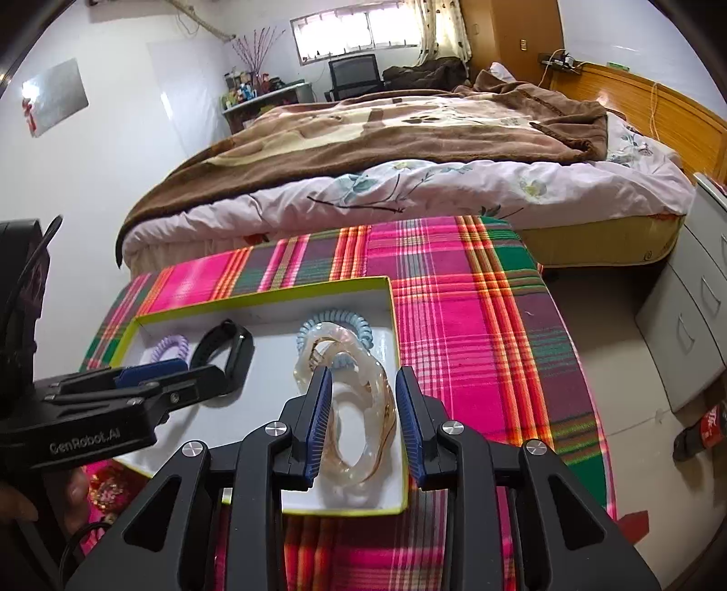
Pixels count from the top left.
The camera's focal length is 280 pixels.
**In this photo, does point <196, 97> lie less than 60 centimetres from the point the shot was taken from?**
nope

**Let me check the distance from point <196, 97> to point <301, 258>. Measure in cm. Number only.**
234.7

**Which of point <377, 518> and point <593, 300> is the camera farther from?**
point <593, 300>

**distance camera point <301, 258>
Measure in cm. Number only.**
28.9

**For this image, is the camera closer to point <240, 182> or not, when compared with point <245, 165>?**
yep

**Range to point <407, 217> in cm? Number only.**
51.3

